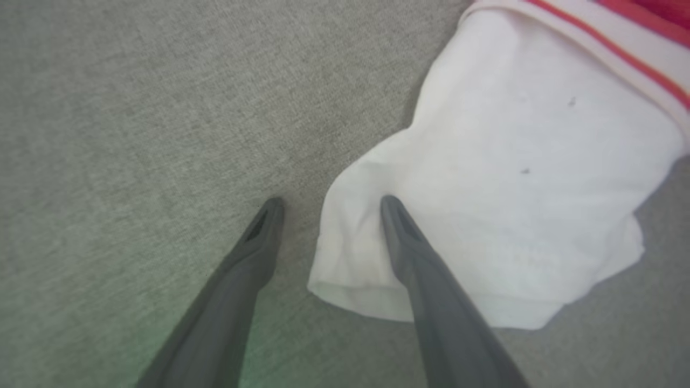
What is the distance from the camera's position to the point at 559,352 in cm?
10.4

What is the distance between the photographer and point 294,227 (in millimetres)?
94

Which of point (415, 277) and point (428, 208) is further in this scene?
point (428, 208)

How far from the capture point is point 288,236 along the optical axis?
0.094 m

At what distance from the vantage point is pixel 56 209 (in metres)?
0.089

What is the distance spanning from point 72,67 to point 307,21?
0.309ft

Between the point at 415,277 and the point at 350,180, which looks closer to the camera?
the point at 415,277

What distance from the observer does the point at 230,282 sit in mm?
68

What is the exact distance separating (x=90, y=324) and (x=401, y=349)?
0.108m

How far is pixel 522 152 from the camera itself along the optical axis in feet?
0.331

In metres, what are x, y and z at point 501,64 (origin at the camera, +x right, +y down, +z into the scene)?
(0.064, -0.050, 0.104)

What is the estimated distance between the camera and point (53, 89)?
9.6cm

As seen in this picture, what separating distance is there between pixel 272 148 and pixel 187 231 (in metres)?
0.041

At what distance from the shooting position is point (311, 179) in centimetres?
9.7

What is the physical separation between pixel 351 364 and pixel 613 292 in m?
0.119

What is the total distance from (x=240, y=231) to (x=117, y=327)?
0.051 meters

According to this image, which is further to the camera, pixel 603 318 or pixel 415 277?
pixel 603 318

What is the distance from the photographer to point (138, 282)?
8.8 cm

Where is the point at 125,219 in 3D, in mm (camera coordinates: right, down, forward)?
(-76, 11, 90)

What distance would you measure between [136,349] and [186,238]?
0.040 metres

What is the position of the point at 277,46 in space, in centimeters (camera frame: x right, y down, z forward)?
(-2.6, -5.6, 10.4)
